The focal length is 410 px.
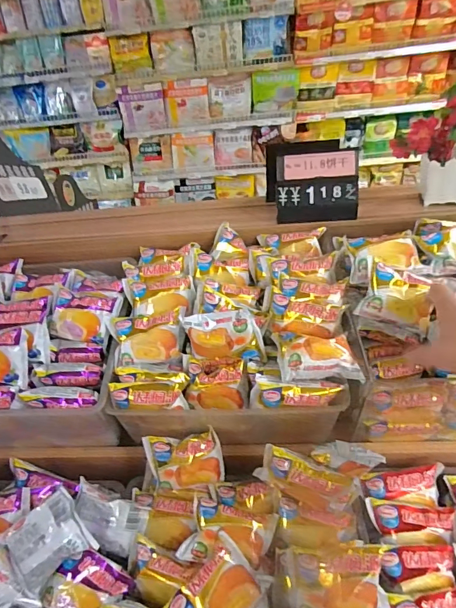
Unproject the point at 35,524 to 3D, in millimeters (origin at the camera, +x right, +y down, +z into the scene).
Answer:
(-213, 244, 433)

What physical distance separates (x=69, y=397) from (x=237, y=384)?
8.13 inches

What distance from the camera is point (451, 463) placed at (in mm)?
540

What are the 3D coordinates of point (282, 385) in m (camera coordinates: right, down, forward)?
(0.061, 0.093, 0.471)

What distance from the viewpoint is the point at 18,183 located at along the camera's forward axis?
93.8cm

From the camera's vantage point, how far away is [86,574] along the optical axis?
43.6cm

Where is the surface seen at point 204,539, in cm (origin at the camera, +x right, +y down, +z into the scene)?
(-2.7, 26.4, 45.1)

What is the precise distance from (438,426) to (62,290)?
52.7cm

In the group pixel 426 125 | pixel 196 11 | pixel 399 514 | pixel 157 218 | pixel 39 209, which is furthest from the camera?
pixel 196 11

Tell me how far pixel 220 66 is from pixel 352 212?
234.1cm

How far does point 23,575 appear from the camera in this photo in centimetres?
42.0

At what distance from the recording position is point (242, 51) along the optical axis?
2568mm

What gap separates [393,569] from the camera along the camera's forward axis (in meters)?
0.452

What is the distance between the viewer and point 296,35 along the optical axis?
2.537 meters

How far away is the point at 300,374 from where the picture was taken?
0.467 m

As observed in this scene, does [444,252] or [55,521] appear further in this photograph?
[444,252]

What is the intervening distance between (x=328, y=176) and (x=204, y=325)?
31.5cm

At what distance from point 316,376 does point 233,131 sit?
258.1cm

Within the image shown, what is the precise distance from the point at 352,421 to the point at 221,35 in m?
2.639

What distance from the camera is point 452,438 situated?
1.781 feet

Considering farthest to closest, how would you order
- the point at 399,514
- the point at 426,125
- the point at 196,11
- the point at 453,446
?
the point at 196,11 → the point at 426,125 → the point at 453,446 → the point at 399,514

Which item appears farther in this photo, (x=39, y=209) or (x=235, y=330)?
(x=39, y=209)
